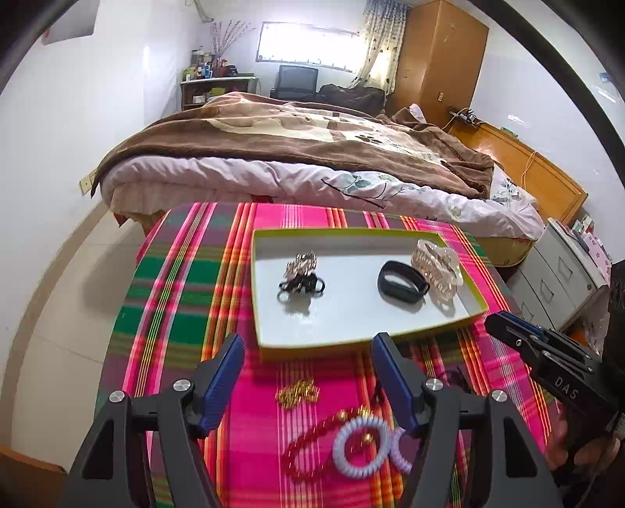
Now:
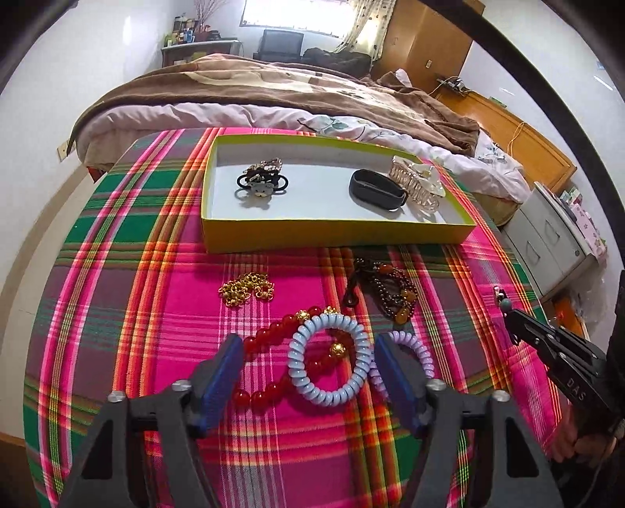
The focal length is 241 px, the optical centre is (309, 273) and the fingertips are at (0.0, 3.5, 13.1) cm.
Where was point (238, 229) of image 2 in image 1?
[289, 351]
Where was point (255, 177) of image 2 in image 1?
[297, 288]
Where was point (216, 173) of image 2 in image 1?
[256, 269]
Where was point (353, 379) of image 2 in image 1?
[377, 458]
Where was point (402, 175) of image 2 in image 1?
[425, 263]
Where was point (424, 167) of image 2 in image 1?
[445, 251]
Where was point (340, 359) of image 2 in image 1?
[368, 445]
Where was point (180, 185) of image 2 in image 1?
[223, 282]
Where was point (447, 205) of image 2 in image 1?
[465, 287]
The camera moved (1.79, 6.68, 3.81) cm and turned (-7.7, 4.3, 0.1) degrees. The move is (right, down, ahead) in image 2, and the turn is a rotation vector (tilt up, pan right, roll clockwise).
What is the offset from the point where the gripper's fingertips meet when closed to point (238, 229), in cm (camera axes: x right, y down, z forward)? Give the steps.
Same point in image 1: (289, 351)
Lens distortion: small
With the camera's turn undone = (289, 351) rotated by (7.7, -4.3, -0.1) degrees = (272, 317)
Shift in y = 317 - 229 = 88 px
Pixels from centre = 317 - 273 = 44 px
Depth = (focal length × move down - pixels from centre × move ahead) / shift = (241 × 6.68 - 44 × 3.81) / 88 = (1609.88 - 167.64) / 88 = 1442.24 / 88 = 16.4 cm
Right of the camera ≈ -5.1 cm
Down from the camera ≈ -3.1 cm
Offset = (right, down, depth) - fingertips = (-5.1, -3.1, 16.4) - (0.0, 3.5, 13.1) = (-5.1, -6.6, 3.3) cm
Between the fingers? no
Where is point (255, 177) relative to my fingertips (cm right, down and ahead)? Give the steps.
Same point in image 1: (297, 288)
Lens distortion: too large to triangulate
Estimated depth ≈ 20.0 cm
Right of the camera ≈ -4.9 cm
Down from the camera ≈ -8.6 cm
Offset = (right, down, depth) - fingertips = (-4.9, -8.6, 20.0) - (0.0, 3.5, 13.1) = (-4.9, -12.1, 6.9) cm
Between the fingers? no
